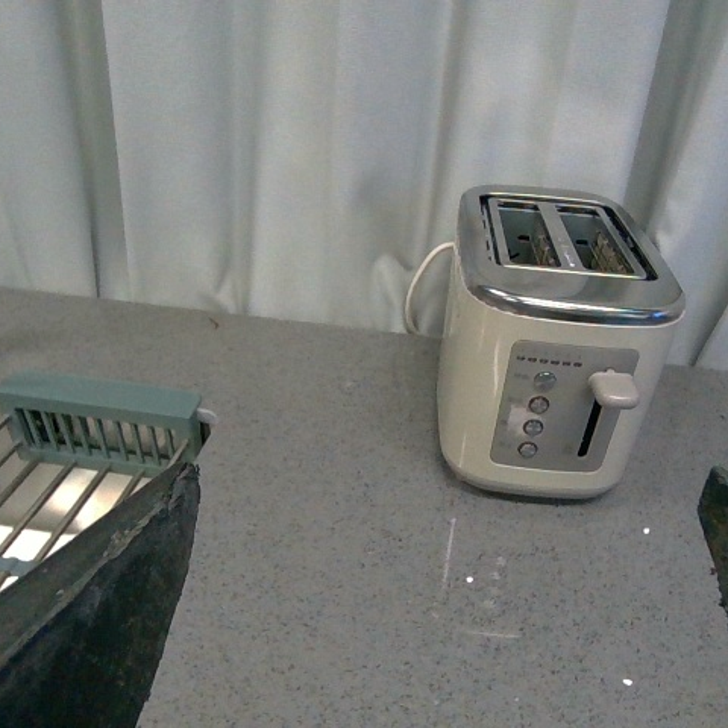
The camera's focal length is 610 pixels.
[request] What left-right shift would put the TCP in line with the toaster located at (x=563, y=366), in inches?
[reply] 4.2 right
